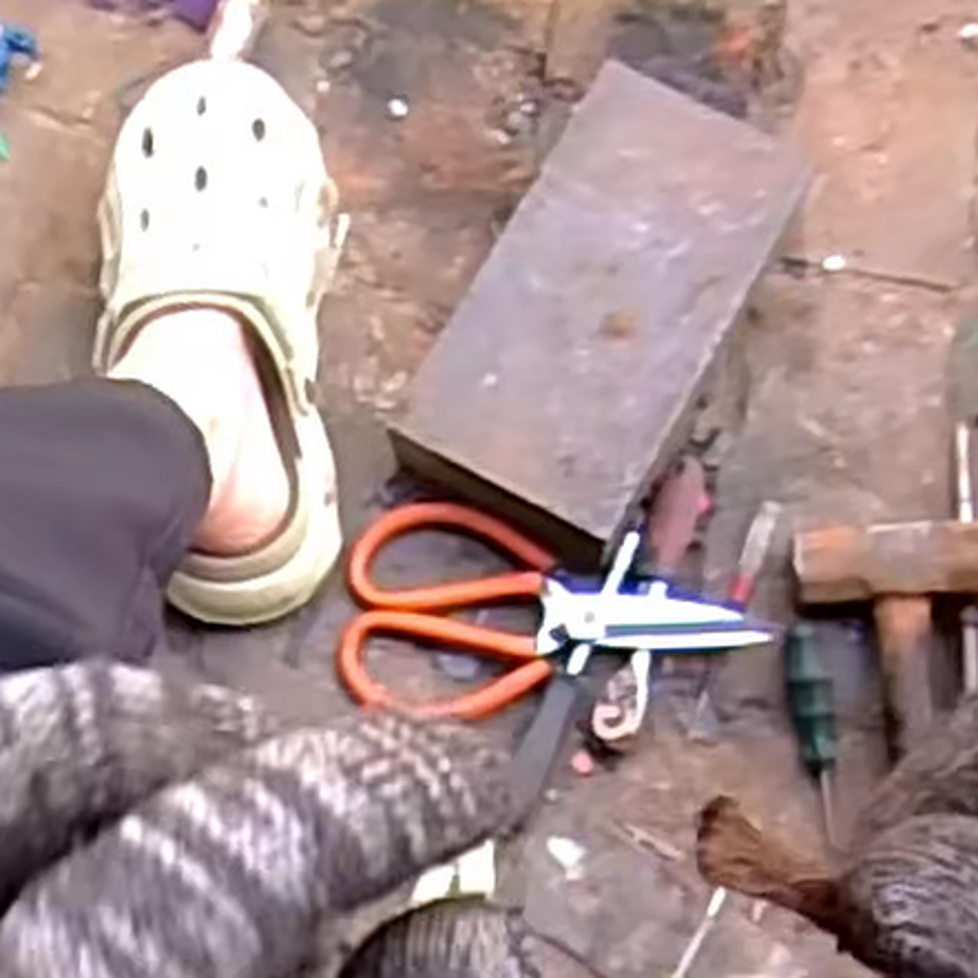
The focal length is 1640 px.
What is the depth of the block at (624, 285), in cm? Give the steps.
Edge pixels: (722, 111), (485, 507)
Real size across the view ≈ 22.0 cm
Size in the image = √((722 − 485)² + (507 − 111)²) = 462 px
Distance = focal length × real size / size in the image = 1640 × 22.0 / 462 = 78.1 cm
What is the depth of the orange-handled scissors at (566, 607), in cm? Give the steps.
Edge pixels: (345, 580), (773, 640)
Real size across the view ≈ 20.4 cm
Size in the image = √((773 − 345)² + (640 − 580)²) = 432 px
Distance = focal length × real size / size in the image = 1640 × 20.4 / 432 = 77.4 cm
